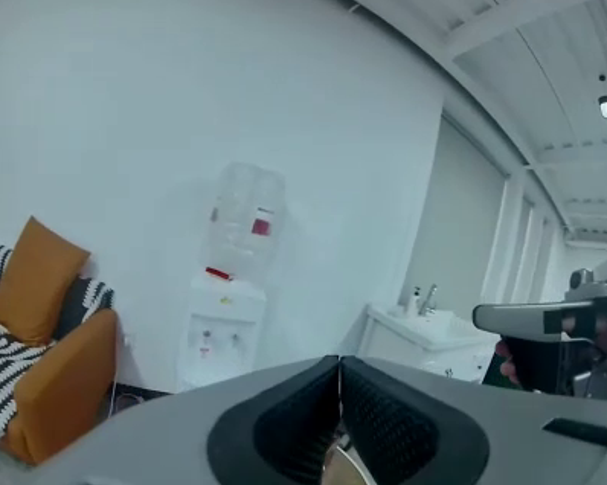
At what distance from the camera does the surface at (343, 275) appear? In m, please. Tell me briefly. Depth: 1.34 m.
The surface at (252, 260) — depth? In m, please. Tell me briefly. Maybe 0.93 m.
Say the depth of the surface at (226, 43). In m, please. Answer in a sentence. That's 1.00 m.
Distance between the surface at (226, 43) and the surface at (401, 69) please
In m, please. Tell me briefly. Looks like 1.21 m.
